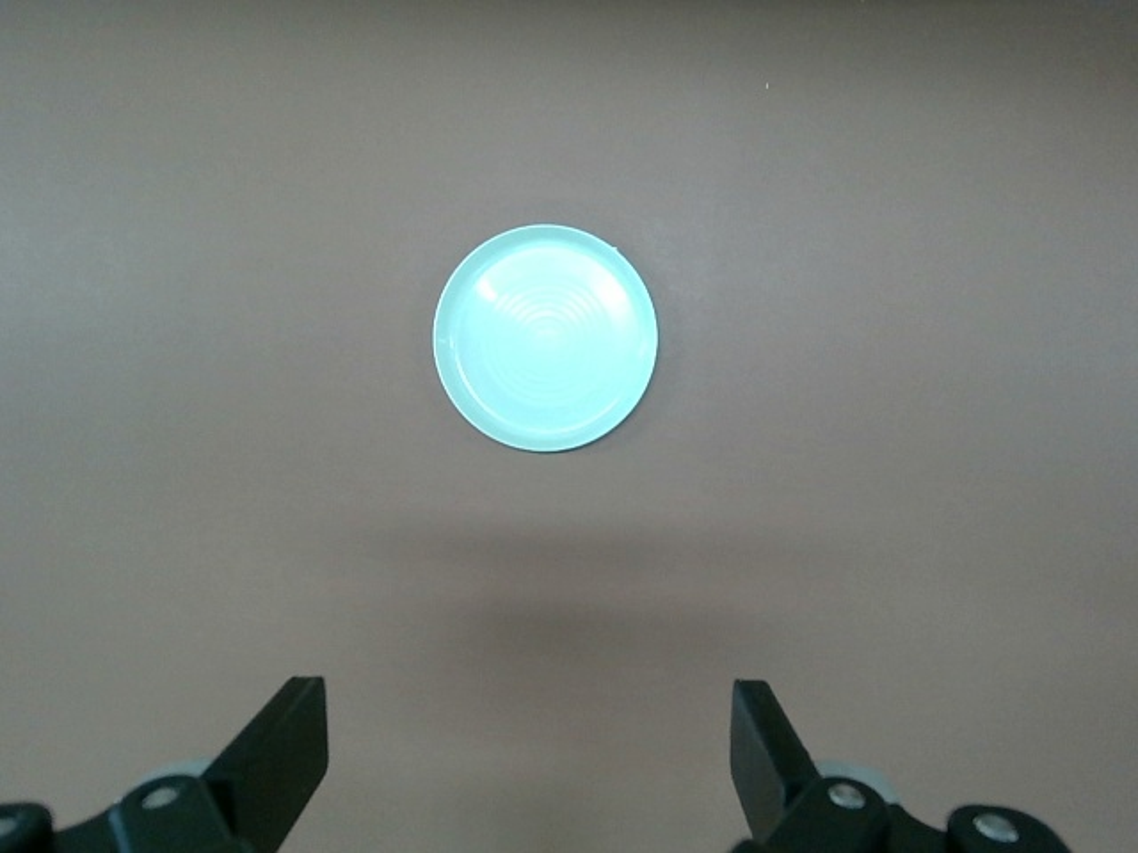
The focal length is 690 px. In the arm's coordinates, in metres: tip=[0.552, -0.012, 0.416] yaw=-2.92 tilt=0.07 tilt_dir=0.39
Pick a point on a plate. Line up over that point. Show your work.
Plate: pixel (546, 315)
Where the gripper would land: (599, 457)
Error right in the image: about -0.042 m
Error up in the image: about 0.120 m
Image right, in the arm's axes = (cos(yaw), sin(yaw)) = (cos(-2.92), sin(-2.92)) = (-0.976, -0.220)
Image up, in the arm's axes = (-sin(yaw), cos(yaw)) = (0.220, -0.976)
Move = error right * image right + error up * image up = -0.042 * (-0.976, -0.220) + 0.120 * (0.220, -0.976) = (0.067, -0.108) m
Goal = tip + move = (0.552, -0.012) + (0.067, -0.108) = (0.619, -0.120) m
Length of the move = sqrt(0.067^2 + (-0.108)^2) = 0.127 m
Lined up already (within 0.02 m)? 0.127 >= 0.02, so no
